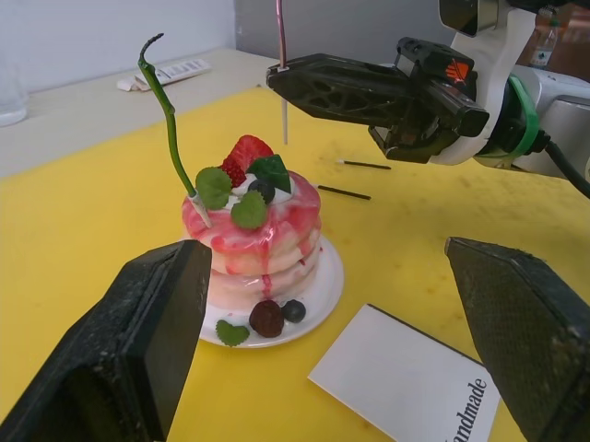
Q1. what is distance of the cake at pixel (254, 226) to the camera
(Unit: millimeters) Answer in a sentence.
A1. Along the camera's viewing axis, the cake at pixel (254, 226) is 190 mm out.

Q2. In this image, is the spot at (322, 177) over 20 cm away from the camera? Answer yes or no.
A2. yes

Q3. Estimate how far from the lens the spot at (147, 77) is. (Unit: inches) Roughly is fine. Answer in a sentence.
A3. From the lens, the spot at (147, 77) is about 5 in away.

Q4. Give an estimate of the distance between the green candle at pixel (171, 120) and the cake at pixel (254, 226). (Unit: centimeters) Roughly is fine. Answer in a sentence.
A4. Measured in 3D, the distance from the green candle at pixel (171, 120) to the cake at pixel (254, 226) is 7 cm.

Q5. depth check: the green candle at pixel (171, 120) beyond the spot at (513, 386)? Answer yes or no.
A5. yes

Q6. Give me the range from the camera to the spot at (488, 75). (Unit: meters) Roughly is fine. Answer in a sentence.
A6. The depth of the spot at (488, 75) is 0.18 m.

